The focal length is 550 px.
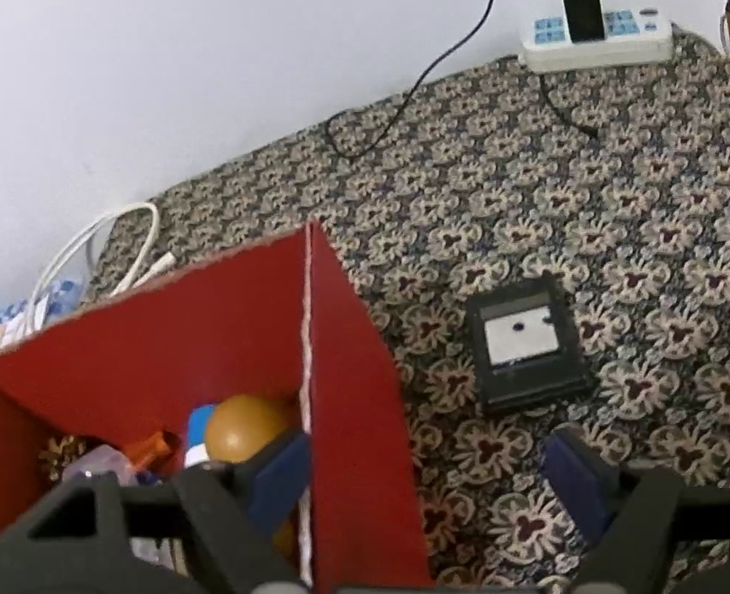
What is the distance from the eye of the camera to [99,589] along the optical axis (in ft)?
0.19

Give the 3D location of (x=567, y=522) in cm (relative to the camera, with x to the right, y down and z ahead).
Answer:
(9.6, 11.1, 23.7)

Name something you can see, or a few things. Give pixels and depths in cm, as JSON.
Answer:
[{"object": "red box", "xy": [351, 404], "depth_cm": 22.3}]

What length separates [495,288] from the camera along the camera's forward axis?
1.095 ft

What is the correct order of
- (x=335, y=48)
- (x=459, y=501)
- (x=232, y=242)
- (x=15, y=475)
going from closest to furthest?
(x=459, y=501)
(x=15, y=475)
(x=232, y=242)
(x=335, y=48)

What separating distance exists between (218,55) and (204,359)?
41.4 centimetres

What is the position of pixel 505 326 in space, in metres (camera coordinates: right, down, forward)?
(0.080, 0.017, 0.305)

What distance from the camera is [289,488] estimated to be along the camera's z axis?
0.402ft

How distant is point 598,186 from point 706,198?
87mm

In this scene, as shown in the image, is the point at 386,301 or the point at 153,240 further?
the point at 153,240

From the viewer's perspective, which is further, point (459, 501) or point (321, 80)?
point (321, 80)

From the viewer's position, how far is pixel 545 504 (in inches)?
9.77

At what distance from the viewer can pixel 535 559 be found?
230mm

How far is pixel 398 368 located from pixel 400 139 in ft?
0.94

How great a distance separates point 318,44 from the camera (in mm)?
576

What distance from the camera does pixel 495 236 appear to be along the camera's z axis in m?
0.39

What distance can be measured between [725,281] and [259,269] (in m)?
0.28

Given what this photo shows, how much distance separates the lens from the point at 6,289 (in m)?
0.77
